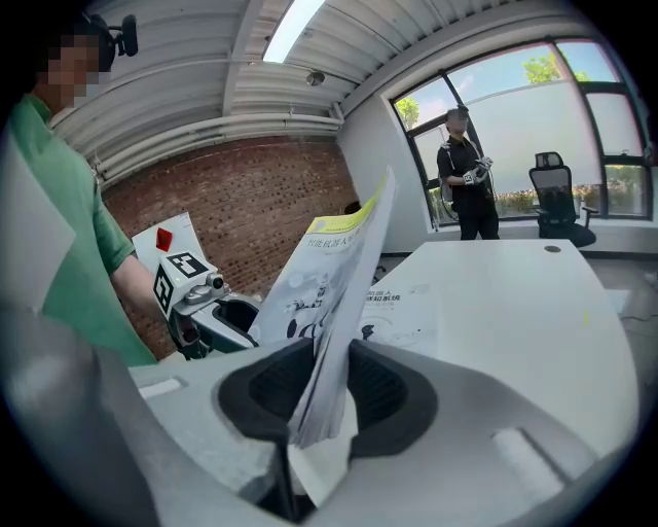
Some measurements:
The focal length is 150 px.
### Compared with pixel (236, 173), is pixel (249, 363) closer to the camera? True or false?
True.

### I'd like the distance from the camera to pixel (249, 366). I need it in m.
0.07 m.

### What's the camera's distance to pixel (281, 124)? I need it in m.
1.58 m.

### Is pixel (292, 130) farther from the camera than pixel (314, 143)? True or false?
False.

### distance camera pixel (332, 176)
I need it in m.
2.41 m.

